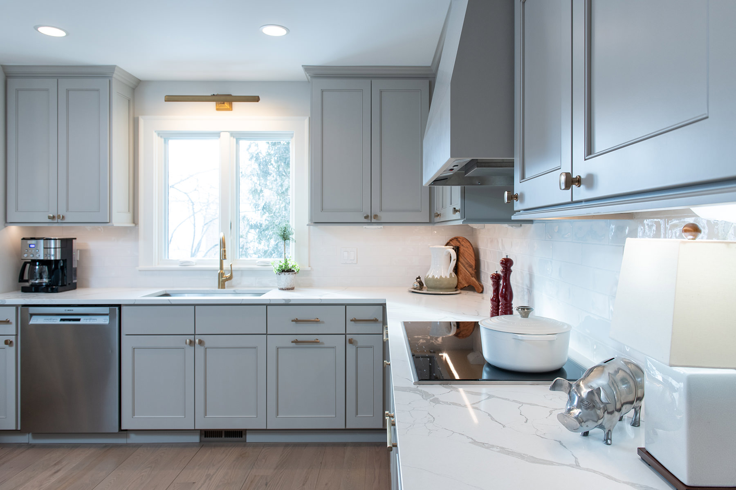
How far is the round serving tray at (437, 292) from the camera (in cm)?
286.1
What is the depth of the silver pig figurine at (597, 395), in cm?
87.8
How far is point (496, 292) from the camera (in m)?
2.078
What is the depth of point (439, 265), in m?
2.879
